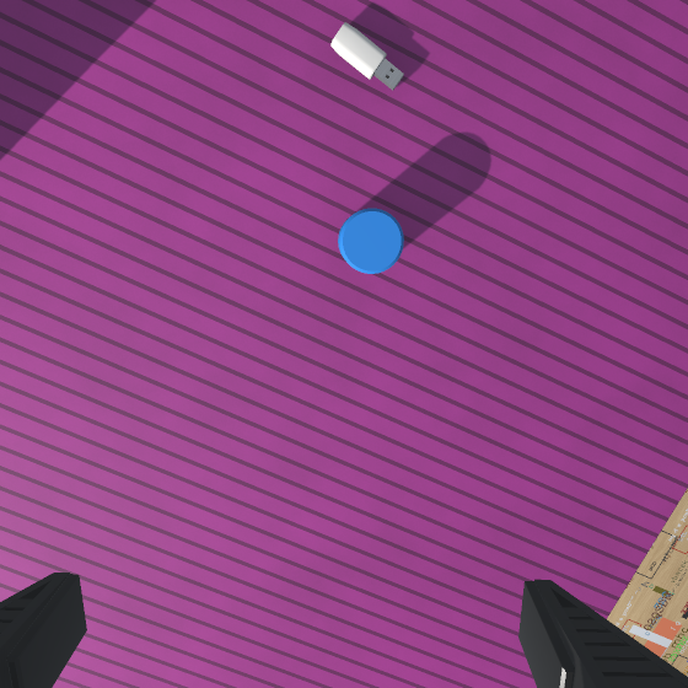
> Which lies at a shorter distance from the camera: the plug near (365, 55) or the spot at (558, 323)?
Should be the plug near (365, 55).
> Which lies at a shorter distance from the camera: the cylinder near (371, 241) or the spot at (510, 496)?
Should be the cylinder near (371, 241).
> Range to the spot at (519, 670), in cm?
Looks like 33.9 centimetres.
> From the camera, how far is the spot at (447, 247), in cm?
Approximately 28.7 centimetres.
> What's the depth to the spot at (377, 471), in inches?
That's 12.2 inches.
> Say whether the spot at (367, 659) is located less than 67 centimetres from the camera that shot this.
Yes.
